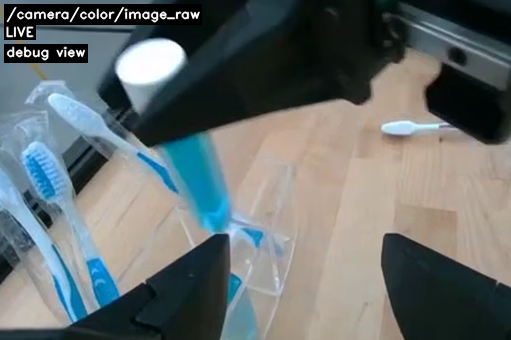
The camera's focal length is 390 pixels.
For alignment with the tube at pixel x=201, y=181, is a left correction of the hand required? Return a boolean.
true
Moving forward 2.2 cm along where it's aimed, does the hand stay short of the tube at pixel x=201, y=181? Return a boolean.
true
